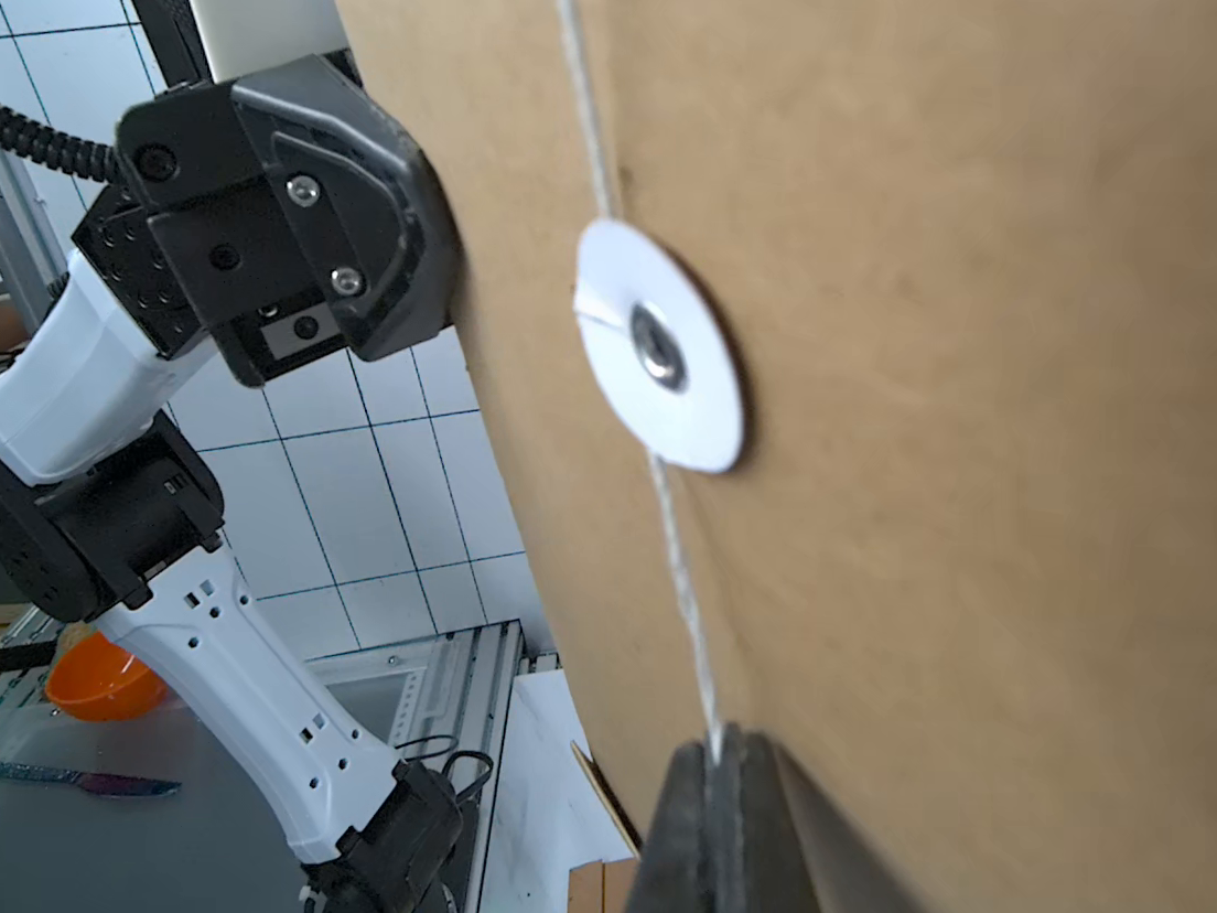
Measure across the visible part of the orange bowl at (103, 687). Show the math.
Physical span ≈ 10.1 cm
Edge pixels: (59, 657), (142, 712)
Apparent span = √((142 - 59)² + (712 - 657)²) = 100 px
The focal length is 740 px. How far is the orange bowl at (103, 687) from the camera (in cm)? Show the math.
Distance = focal length × physical span / apparent span = 740 × 10.1 / 100 = 74.7 cm
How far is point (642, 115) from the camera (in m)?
0.065
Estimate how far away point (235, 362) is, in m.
0.190
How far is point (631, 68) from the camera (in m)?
0.063
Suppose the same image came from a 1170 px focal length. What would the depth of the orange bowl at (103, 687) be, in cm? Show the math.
Distance = focal length × physical span / apparent span = 1170 × 10.1 / 100 = 118.2 cm
